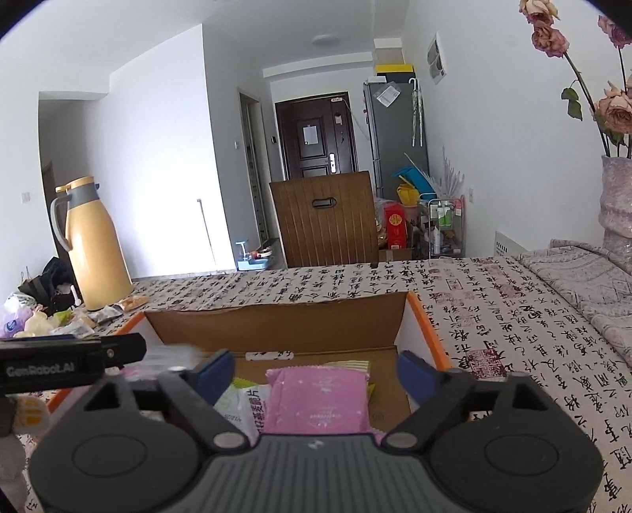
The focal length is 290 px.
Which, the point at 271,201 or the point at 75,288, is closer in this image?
the point at 75,288

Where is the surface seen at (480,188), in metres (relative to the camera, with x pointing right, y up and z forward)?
(0.907, 0.538, 1.394)

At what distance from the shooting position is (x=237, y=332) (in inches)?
12.64

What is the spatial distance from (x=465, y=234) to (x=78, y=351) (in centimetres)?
200.5

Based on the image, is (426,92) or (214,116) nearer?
(426,92)

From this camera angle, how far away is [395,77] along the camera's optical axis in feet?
7.54

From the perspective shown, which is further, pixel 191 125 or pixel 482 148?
pixel 191 125

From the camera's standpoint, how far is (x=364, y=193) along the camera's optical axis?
1.08 metres

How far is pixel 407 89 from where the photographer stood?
7.447 feet

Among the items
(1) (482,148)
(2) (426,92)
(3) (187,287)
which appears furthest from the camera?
(2) (426,92)

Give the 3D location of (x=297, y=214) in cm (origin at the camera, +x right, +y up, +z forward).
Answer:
(-7.4, 26.2, 106.8)

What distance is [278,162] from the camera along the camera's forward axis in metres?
4.20

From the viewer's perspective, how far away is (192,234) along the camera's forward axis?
271.3 cm

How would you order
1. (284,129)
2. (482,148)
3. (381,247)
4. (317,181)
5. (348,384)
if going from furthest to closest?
(284,129), (381,247), (482,148), (317,181), (348,384)

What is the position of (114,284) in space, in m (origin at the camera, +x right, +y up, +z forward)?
(-0.460, 0.002, 0.555)

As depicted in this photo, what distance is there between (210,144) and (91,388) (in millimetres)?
2777

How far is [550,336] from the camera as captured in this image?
26.7 cm

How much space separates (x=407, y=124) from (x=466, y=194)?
126.3cm

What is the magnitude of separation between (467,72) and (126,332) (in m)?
1.81

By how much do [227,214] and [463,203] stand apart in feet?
6.75

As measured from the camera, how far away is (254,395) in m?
0.20

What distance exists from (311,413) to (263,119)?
13.830 feet

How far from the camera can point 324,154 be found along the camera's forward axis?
13.976ft
